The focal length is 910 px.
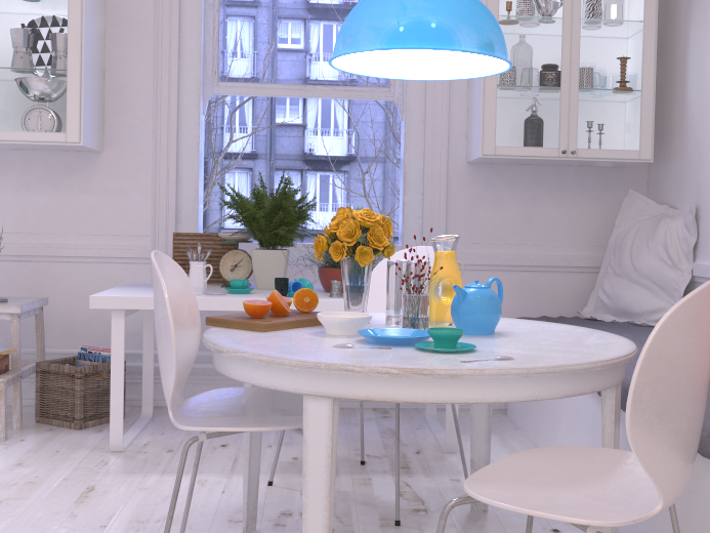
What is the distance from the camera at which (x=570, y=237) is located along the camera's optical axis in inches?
181

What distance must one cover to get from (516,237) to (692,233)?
35.5 inches

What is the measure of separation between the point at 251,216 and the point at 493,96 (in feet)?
4.08

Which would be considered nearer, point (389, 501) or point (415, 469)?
point (389, 501)

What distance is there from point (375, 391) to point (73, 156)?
3031mm

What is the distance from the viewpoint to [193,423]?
2.21 meters

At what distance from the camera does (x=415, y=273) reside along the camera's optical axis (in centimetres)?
261

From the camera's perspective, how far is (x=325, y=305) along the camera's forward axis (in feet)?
11.6

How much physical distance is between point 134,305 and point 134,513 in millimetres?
898

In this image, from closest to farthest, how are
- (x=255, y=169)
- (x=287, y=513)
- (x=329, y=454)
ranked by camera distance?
(x=329, y=454)
(x=287, y=513)
(x=255, y=169)

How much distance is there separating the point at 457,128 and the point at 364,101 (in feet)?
11.2

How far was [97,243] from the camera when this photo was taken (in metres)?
4.50

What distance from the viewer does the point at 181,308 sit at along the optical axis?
8.09ft

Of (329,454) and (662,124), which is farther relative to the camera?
(662,124)

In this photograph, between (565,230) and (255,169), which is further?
(255,169)

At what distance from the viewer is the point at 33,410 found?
435 cm

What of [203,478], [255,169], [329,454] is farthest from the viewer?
[255,169]

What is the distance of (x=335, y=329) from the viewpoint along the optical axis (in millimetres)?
2377

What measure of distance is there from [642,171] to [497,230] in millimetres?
812

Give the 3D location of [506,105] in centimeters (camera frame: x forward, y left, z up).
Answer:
(416, -70, 75)

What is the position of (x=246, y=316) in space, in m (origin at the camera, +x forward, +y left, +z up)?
(2.58, 0.31, -0.14)

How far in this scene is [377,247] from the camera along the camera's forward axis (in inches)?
102

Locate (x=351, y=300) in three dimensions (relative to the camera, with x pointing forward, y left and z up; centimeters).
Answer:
(266, 1, -10)
